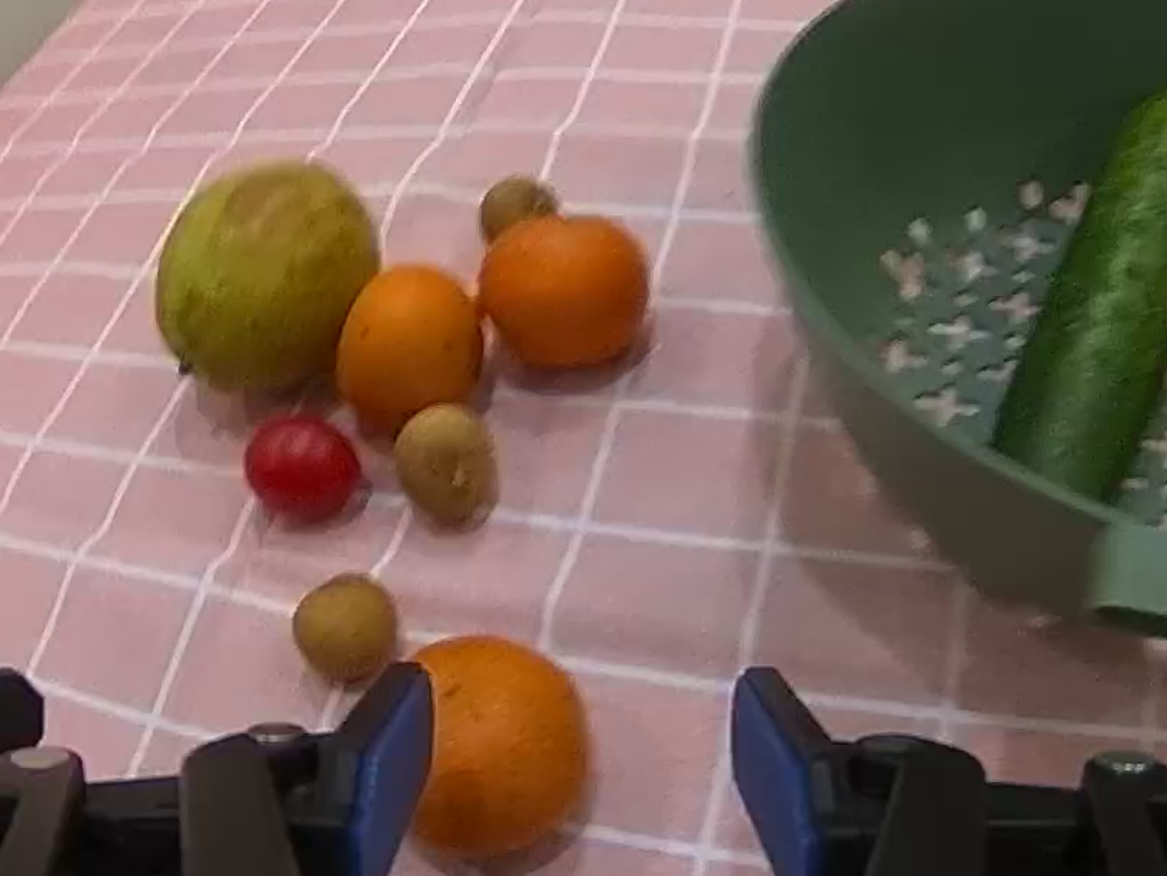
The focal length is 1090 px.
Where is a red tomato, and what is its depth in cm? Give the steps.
Position in the image: (302, 468)
Edges: (245, 469), (361, 469)
Size in the image = 361 - 245 = 116 px
True size ≈ 3.1 cm
Distance from the camera = focal length * true size / size in the image = 1090 * 3.1 / 116 = 29.1 cm
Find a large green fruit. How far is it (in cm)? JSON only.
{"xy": [266, 274], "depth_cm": 27.1}
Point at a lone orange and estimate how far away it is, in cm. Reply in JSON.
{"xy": [498, 743], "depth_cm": 20.0}
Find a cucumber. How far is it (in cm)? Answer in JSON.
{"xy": [1112, 293], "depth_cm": 23.2}
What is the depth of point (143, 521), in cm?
29.4
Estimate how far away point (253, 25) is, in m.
0.470
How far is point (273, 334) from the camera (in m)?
0.276
